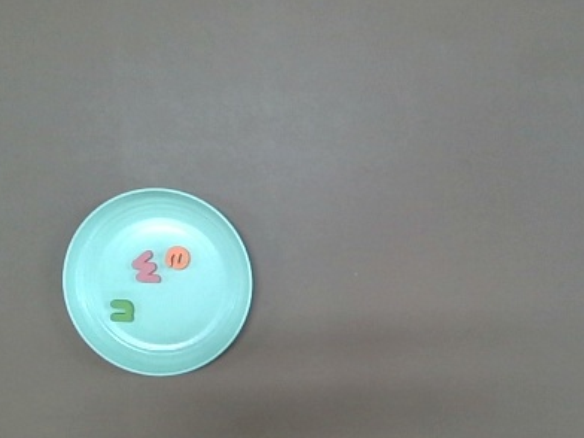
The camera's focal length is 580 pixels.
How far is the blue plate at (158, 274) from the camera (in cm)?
60.8
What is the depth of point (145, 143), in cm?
61.0
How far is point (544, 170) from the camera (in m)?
0.615
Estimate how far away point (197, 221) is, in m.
0.613
